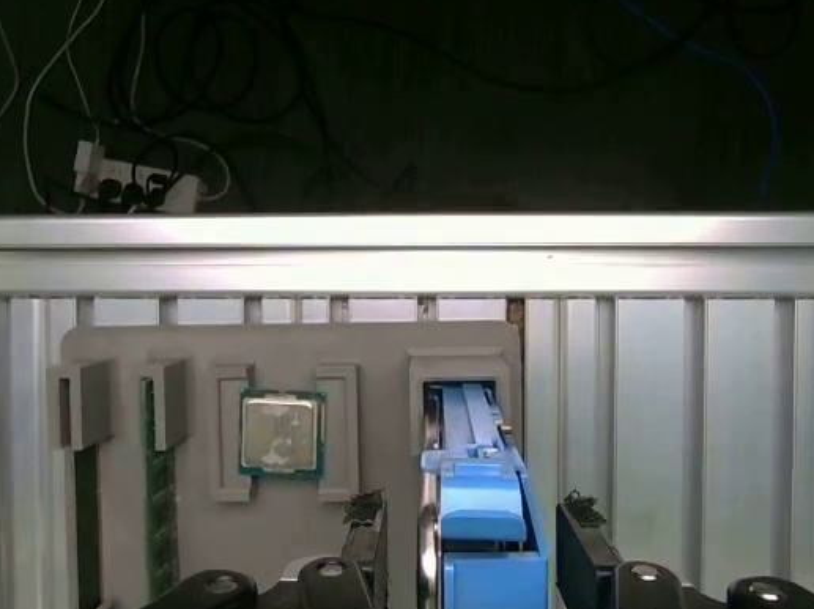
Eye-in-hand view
### Compared to 50mm, is the processor chip wider?
(A) No (B) Yes
(A) No

### Next: the disk or the grey fixture tray, which is closer to the camera?
(A) the grey fixture tray (B) the disk
(B) the disk

### So how far is the slatted metal table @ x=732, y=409 from the grey fixture tray @ x=386, y=346?
(A) 158mm (B) 83mm (C) 23mm (D) 44mm
(A) 158mm

